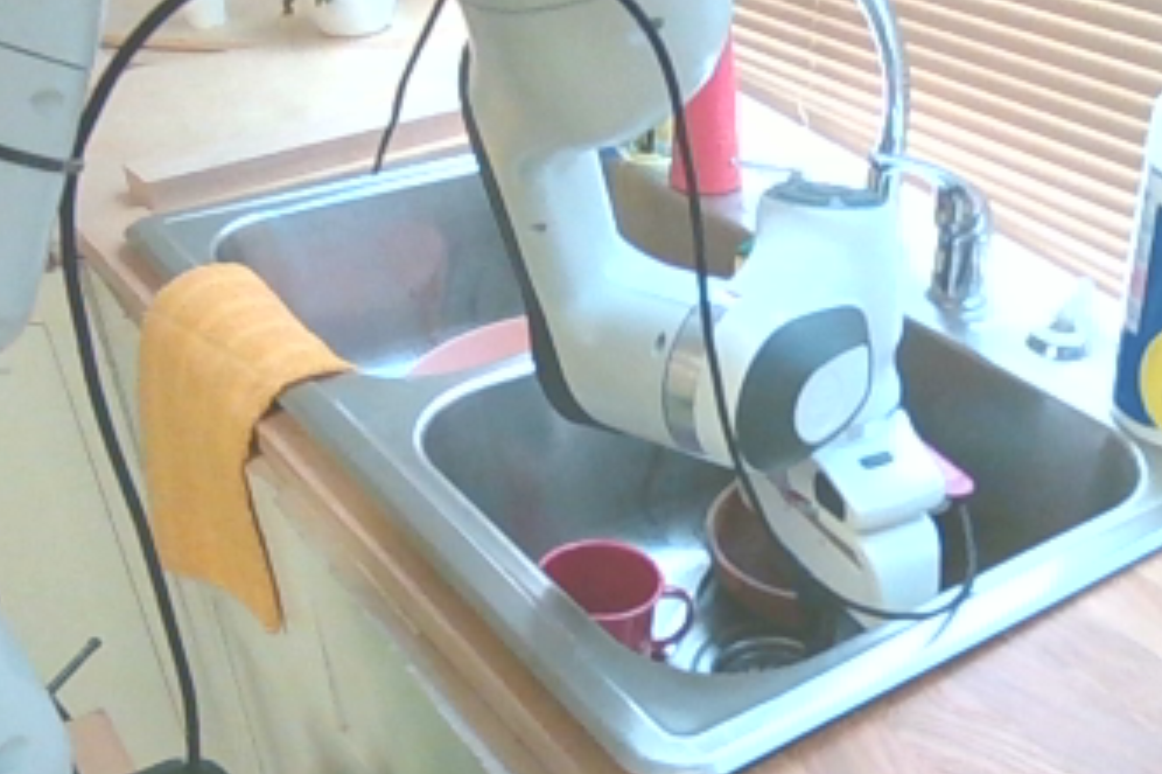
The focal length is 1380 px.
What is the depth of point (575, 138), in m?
0.566
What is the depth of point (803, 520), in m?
0.877
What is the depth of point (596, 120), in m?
0.551
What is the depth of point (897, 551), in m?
0.790
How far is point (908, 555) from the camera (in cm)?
79.2
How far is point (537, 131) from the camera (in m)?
0.577
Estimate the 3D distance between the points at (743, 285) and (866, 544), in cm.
16.7
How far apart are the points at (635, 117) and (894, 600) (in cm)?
34.3
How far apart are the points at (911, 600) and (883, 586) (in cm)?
2.3
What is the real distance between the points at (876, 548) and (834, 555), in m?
0.065
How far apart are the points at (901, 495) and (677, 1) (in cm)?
33.3
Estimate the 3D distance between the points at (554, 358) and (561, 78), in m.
0.225
